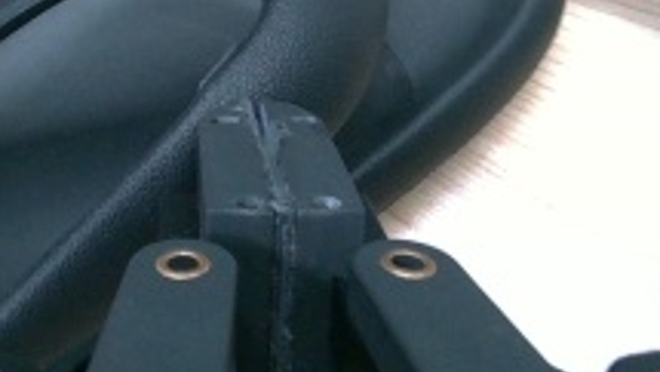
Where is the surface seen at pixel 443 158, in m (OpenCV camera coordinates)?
(0.025, -0.007, 0.159)

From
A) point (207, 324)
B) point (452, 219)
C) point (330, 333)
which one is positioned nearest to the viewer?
point (207, 324)

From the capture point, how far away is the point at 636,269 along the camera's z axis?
5.98 inches

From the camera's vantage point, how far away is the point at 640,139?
16.3 centimetres

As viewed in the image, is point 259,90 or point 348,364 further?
point 259,90

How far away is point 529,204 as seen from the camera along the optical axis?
15.9cm

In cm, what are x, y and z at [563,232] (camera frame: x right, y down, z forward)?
(4.9, 0.9, 15.6)

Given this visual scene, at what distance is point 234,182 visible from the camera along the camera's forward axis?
0.274 feet

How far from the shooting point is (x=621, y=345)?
0.479 feet

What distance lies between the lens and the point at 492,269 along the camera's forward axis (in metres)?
0.153

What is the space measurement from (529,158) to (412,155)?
0.105 ft

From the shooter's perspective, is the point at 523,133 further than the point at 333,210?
Yes

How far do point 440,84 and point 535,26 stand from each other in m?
0.030

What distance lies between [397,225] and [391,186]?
0.052 feet

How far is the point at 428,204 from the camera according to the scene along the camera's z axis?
16.0cm

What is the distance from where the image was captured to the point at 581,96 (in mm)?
169

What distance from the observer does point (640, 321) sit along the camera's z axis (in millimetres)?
148

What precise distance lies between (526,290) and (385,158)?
0.134 ft

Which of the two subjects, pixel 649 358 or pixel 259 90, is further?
pixel 259 90

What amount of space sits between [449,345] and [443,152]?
0.097m

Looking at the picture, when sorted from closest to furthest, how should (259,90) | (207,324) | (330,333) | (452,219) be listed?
(207,324)
(330,333)
(259,90)
(452,219)

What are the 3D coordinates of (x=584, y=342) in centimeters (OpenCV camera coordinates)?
(4.9, 3.0, 14.6)
